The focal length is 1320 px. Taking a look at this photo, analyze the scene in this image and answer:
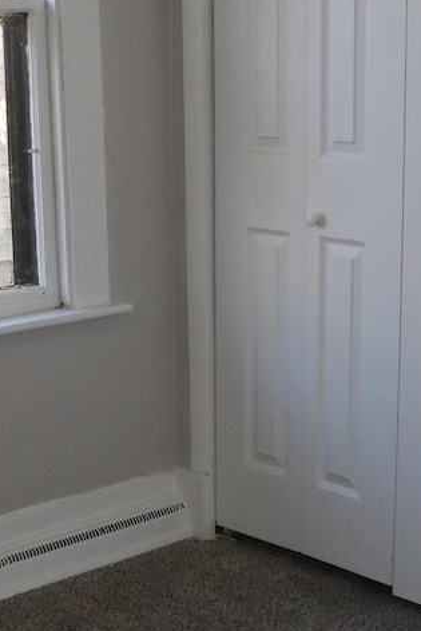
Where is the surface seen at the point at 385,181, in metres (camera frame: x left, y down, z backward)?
(-0.39, -0.30, -2.99)

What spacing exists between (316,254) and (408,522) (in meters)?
0.67

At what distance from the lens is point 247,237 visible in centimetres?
333

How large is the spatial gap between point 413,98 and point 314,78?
293mm

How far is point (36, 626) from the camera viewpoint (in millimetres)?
3021

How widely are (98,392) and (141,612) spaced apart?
1.96 ft

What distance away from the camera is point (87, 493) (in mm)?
3383

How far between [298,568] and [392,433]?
1.57 feet

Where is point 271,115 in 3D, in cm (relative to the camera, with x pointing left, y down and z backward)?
(-15, -48, -321)

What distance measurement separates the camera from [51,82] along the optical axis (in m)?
3.19

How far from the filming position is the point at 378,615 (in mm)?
3052

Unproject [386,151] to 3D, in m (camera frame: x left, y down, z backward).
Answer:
(-0.39, -0.37, -2.97)

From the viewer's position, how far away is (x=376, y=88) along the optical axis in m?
2.97

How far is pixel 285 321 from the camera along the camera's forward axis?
3.29 meters

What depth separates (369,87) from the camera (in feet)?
9.78

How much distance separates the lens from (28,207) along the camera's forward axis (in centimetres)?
324

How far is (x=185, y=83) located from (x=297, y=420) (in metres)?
0.90

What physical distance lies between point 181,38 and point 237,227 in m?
0.50
